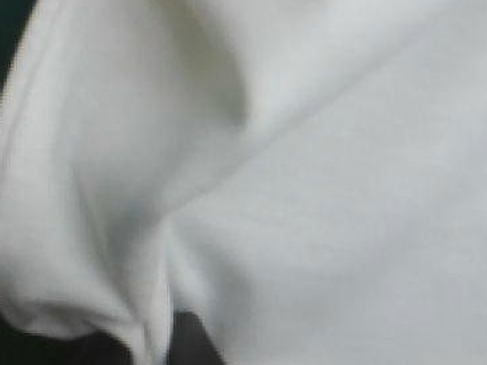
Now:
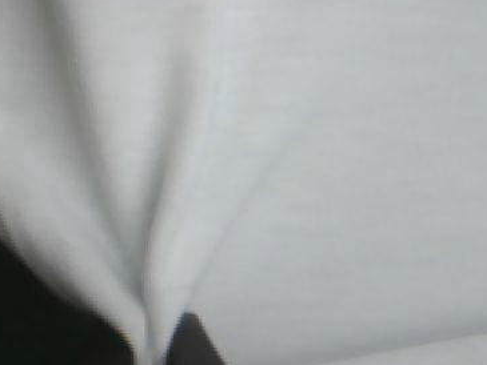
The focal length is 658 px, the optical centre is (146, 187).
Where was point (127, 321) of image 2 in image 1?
moved
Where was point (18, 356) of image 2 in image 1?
out of view
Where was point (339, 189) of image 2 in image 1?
out of view
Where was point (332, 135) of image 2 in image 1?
out of view
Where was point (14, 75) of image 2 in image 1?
out of view
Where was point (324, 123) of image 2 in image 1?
out of view
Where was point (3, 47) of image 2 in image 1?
out of view
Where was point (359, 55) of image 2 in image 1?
out of view
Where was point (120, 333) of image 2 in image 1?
on the gripper
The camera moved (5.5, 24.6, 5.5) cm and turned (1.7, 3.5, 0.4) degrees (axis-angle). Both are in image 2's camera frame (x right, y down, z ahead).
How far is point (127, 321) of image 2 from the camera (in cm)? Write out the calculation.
Same point in image 1: it moved, so can't triangulate
Estimated depth ≈ 10.6 cm
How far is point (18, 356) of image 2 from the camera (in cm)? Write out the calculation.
Same point in image 1: out of view, so can't triangulate
Estimated depth ≈ 15.8 cm
